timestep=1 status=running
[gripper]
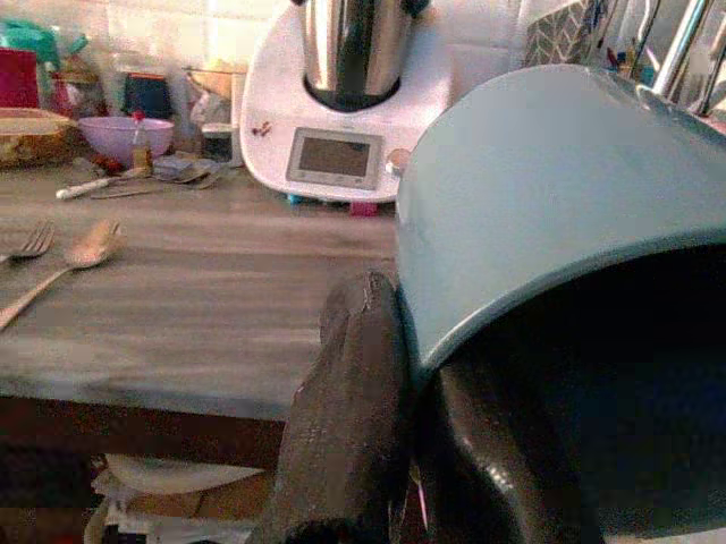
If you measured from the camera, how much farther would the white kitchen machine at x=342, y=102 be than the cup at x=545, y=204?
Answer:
59.5 cm
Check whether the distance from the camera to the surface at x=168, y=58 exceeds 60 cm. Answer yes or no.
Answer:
Yes
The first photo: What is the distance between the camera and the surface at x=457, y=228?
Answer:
6.7 cm
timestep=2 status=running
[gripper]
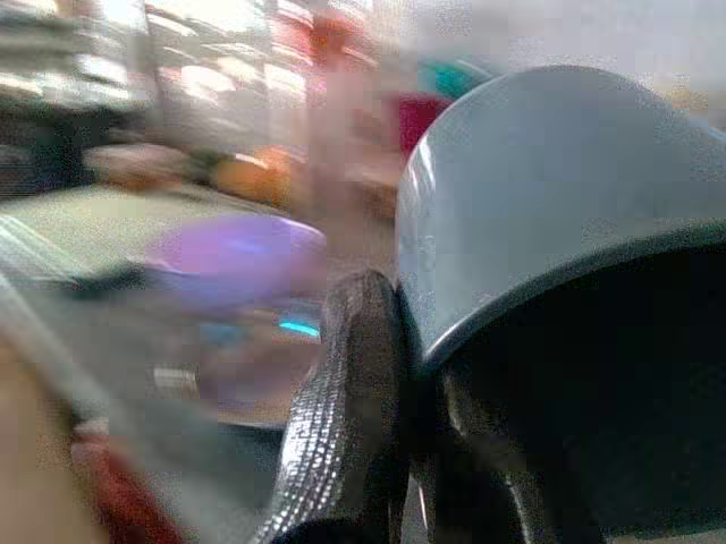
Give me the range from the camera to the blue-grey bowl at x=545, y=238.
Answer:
5.5 cm
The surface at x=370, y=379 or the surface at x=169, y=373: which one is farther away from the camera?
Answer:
The surface at x=169, y=373
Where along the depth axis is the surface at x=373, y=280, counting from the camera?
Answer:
7.4 cm
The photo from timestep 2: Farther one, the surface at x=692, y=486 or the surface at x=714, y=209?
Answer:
The surface at x=692, y=486
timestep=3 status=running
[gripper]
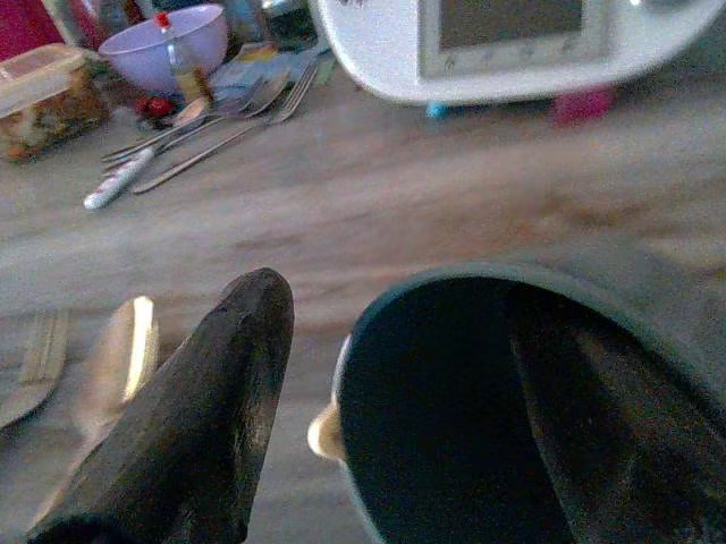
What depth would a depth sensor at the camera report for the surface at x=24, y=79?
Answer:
43.8 cm
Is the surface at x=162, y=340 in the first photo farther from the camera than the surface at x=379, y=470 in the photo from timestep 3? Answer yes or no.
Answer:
Yes
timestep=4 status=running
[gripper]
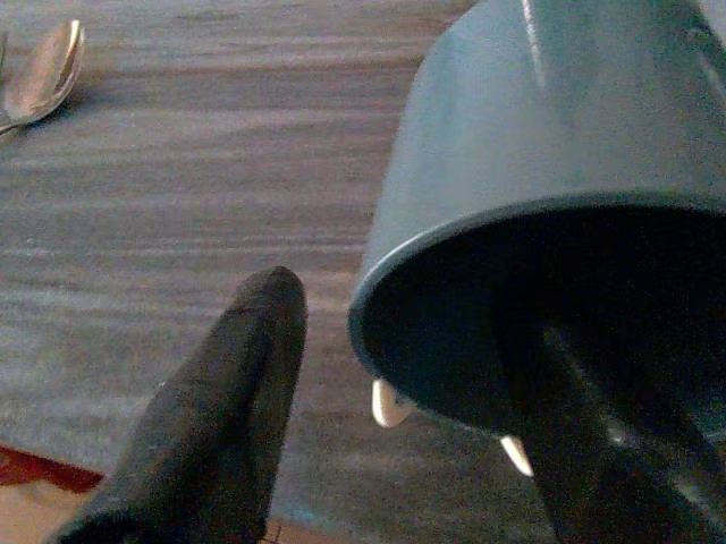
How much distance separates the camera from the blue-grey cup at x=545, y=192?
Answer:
5.9 cm
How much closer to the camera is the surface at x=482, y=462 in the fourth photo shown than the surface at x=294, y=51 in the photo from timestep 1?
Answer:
57.5 cm
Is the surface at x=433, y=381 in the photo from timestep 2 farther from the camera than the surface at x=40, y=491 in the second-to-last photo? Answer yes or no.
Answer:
No
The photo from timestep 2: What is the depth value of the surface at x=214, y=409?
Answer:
28.9 cm
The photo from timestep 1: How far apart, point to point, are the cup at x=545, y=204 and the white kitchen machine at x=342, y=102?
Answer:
63.8 cm
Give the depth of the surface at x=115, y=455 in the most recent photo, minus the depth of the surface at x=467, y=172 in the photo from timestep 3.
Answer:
-16.5 cm
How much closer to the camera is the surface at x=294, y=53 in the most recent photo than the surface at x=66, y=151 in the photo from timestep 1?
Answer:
44.6 cm
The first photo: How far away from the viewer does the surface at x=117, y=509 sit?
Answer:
65.2 cm
